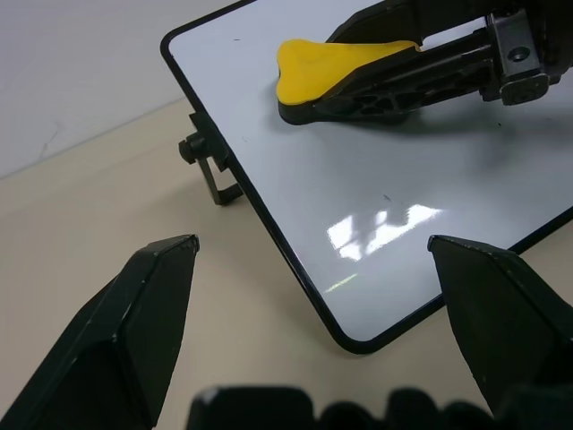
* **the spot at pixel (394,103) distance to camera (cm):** 15.2
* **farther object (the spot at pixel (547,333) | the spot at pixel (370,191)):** spot at pixel (370,191)
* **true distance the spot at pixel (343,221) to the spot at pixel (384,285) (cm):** 3.3
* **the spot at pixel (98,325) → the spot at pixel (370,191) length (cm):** 13.2
